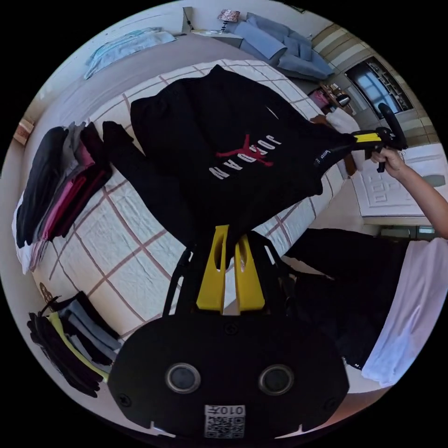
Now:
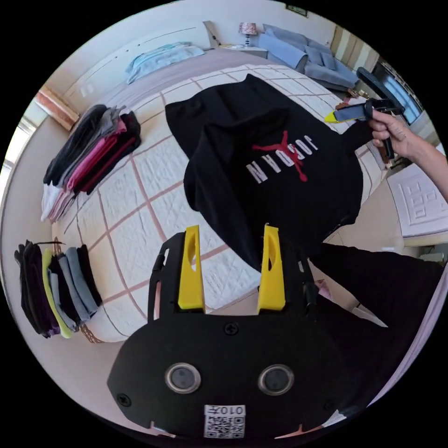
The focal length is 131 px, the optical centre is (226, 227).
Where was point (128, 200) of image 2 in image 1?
[118, 245]
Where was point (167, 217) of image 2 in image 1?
[167, 259]
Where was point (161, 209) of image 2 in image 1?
[159, 253]
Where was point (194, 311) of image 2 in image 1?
on the gripper
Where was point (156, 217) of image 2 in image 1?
[156, 261]
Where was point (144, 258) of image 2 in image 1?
[155, 295]
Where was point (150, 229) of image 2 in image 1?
[153, 272]
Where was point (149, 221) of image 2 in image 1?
[150, 265]
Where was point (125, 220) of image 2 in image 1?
[122, 266]
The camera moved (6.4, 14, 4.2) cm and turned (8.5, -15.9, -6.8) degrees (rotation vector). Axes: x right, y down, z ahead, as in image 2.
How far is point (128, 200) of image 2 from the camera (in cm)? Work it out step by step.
Match in image 1: (118, 245)
Lens distortion: too large to triangulate
Depth by eye ≈ 30.0 cm
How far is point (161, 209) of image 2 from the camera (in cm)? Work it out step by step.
Match in image 1: (159, 253)
Lens distortion: too large to triangulate
Depth by eye ≈ 28.8 cm
